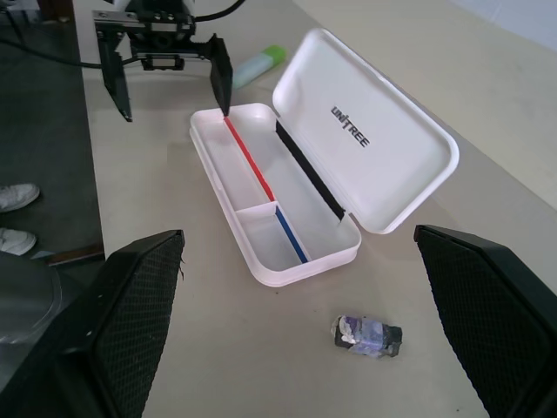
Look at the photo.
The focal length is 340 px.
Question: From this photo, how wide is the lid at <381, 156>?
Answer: 9.2 cm

